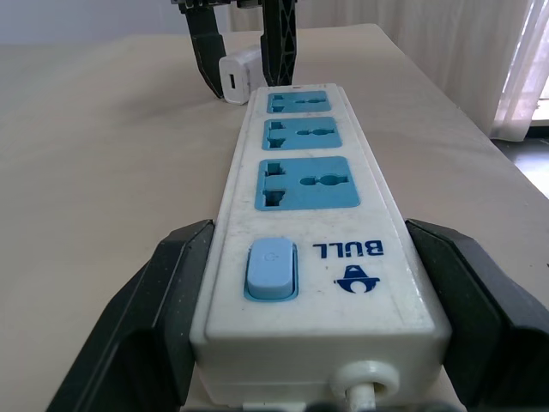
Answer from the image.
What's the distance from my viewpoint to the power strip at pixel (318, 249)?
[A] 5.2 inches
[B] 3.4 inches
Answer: B
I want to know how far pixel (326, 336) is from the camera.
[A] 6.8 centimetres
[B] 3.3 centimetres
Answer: A
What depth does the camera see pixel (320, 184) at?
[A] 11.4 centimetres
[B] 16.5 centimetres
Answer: A
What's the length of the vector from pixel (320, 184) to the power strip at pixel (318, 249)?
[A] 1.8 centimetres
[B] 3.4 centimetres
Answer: B
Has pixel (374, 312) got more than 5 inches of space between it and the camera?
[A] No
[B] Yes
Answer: A
